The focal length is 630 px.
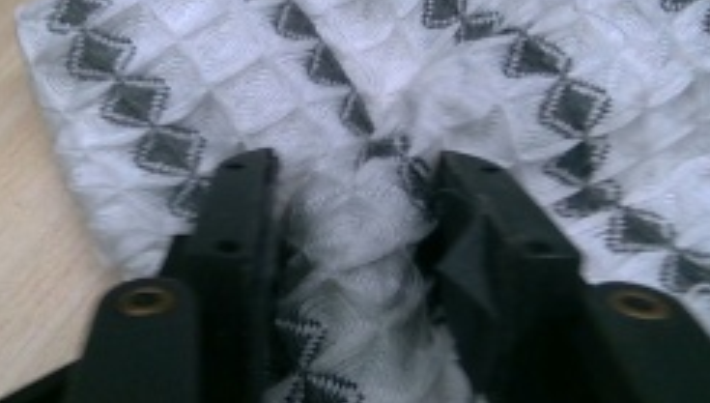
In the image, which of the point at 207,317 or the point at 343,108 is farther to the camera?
the point at 343,108

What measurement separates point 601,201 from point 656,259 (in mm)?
11

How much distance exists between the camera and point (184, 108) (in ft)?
0.321

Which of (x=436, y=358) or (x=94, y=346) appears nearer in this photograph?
(x=94, y=346)

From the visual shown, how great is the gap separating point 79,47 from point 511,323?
7.8 cm

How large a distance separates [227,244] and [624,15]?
0.271 ft

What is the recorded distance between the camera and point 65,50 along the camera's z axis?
0.099 m

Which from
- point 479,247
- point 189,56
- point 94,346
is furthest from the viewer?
point 189,56

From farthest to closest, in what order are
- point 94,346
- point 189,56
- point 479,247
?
1. point 189,56
2. point 479,247
3. point 94,346

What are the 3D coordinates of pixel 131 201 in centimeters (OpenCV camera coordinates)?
(-3.4, 0.0, 9.2)

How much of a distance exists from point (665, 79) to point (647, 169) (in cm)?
1.6

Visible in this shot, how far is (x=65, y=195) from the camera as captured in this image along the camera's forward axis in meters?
0.116

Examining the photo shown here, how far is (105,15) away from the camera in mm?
101

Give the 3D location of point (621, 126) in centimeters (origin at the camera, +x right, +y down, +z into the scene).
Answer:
(4.3, -1.2, 10.4)

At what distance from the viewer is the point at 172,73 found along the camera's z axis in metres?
0.099

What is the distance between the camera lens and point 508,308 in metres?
0.073

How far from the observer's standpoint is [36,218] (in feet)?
0.371

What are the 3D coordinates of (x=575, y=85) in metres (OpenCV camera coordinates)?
(0.036, -0.019, 0.105)

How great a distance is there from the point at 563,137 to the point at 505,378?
0.044 metres

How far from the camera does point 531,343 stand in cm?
7.3

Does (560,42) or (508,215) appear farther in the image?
(560,42)

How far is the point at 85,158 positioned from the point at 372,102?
0.046 meters

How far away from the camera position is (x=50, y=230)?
11.2cm
